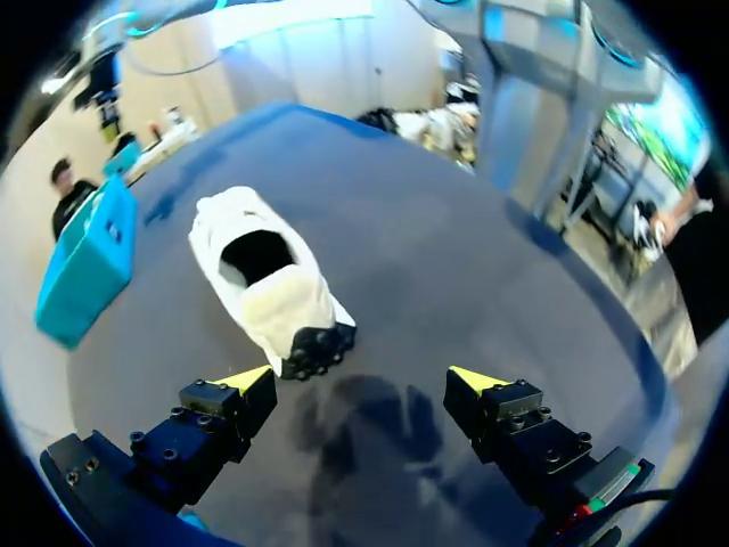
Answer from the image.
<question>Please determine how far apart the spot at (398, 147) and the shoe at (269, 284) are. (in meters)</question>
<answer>~0.433 m</answer>
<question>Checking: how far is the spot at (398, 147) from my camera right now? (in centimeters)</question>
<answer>I'd estimate 44.4 cm.</answer>
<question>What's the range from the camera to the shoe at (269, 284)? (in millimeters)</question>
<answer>That's 135 mm.</answer>
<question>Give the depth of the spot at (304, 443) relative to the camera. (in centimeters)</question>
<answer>Roughly 17.9 cm.</answer>
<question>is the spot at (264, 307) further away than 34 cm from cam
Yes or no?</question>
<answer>no</answer>
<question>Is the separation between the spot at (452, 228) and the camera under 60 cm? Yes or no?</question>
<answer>yes</answer>
